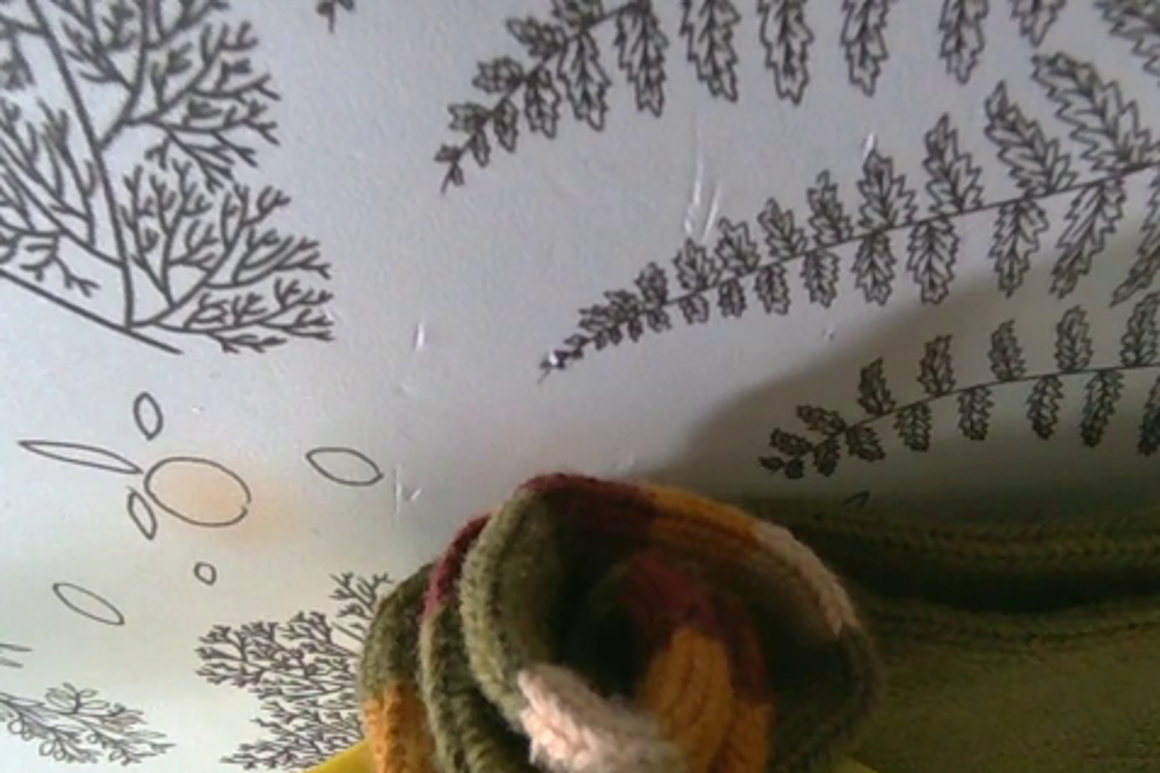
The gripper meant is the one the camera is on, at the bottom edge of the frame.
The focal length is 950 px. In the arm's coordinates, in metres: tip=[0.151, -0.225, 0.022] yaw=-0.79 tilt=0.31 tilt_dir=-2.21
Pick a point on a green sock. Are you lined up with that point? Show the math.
Green sock: at (1119, 689)
Going straight down, the gripper lands at: (590, 652)
Offset right in the image ≈ 0.052 m
Offset up in the image ≈ 0.007 m, ignoring height (the point only appears below the landing spot because of the viewpoint)
Image right, in the arm's axes = (cos(yaw), sin(yaw)) = (cos(-0.79), sin(-0.79)) = (0.704, -0.710)
Image up, in the arm's axes = (-sin(yaw), cos(yaw)) = (0.710, 0.704)
Move = offset right · image right + offset up · image up = 0.052 · (0.704, -0.710) + 0.007 · (0.710, 0.704) = (0.042, -0.032) m
Target = tip + move = (0.151, -0.225) + (0.042, -0.032) = (0.193, -0.257) m
Distance to move = √(0.042² + (-0.032)²) = 0.053 m
Lined up (within 0.02 m)? 0.053 ≥ 0.02, so no
